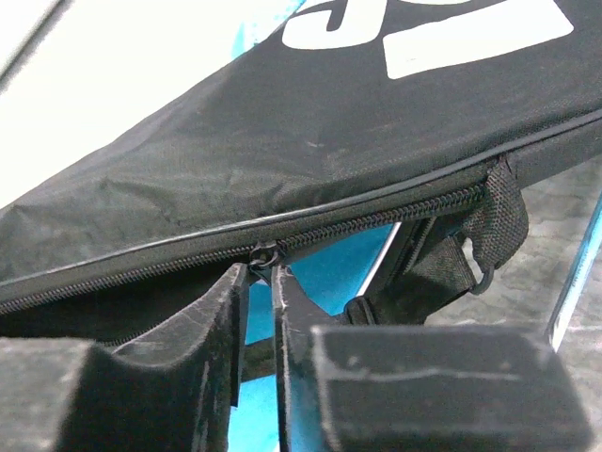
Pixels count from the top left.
<question>How far off is point column 18, row 21 from whoever took this picture in metres? Digits only.</question>
<answer>0.455</answer>
<question>Depth reading at point column 219, row 300 in metres? Digits only.</question>
<answer>0.102</answer>
<question>Compare the depth of point column 561, row 165 and point column 207, row 36; which is closer to the camera?</question>
<answer>point column 561, row 165</answer>
<question>What's the depth of point column 289, row 298 in this frame in metres? Digits only.</question>
<answer>0.105</answer>
<question>distance camera point column 584, row 391
[metres] Digits only.</question>
<answer>0.194</answer>
<question>distance from point column 207, row 36 to point column 18, row 21 in metres? Digits only.</question>
<answer>0.269</answer>
